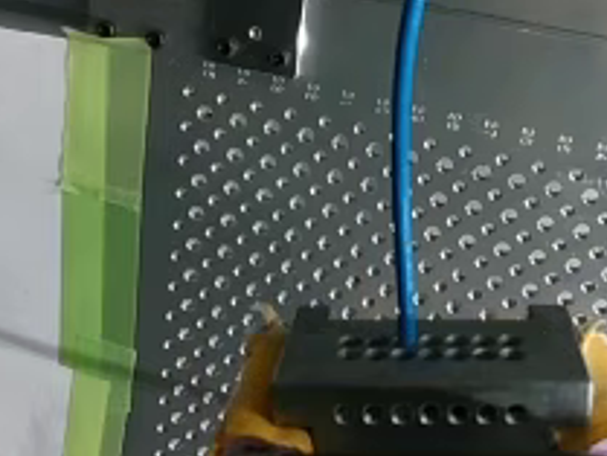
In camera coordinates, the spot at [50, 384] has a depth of 60 centimeters.
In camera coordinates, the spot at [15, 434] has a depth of 62 centimeters.
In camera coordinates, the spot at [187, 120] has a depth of 51 centimeters.
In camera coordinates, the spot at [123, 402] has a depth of 58 centimeters.
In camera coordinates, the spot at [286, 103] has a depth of 49 centimeters.
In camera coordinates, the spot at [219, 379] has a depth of 56 centimeters.
